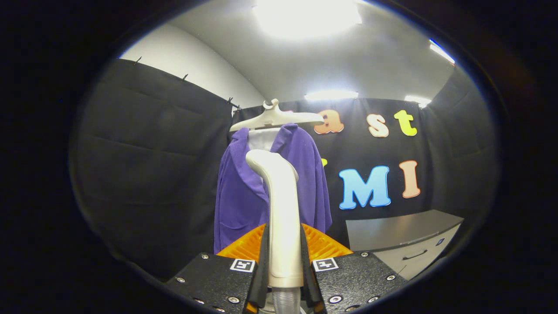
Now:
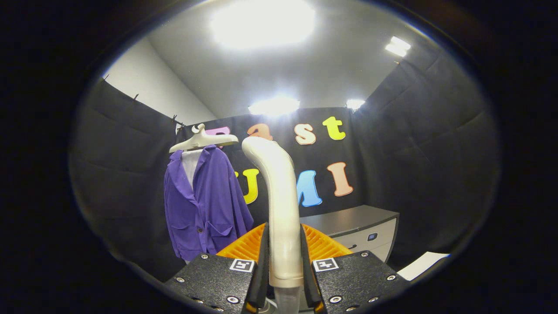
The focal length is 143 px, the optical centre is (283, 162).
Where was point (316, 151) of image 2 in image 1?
[388, 145]
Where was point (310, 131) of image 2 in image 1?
[383, 123]
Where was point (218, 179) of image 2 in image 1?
[301, 167]
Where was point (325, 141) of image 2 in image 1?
[397, 136]
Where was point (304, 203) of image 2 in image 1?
[372, 202]
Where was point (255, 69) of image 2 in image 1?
[312, 57]
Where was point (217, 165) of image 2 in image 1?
[301, 148]
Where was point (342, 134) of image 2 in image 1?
[414, 130]
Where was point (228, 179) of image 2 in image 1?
[315, 168]
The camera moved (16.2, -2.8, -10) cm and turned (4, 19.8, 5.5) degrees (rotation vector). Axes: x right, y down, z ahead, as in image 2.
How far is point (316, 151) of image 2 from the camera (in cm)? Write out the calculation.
Same point in image 1: (388, 145)
Lens distortion: too large to triangulate
Estimated depth ~ 112.5 cm
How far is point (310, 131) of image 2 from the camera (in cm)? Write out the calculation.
Same point in image 1: (383, 123)
Lens distortion: too large to triangulate
Estimated depth ~ 120.4 cm
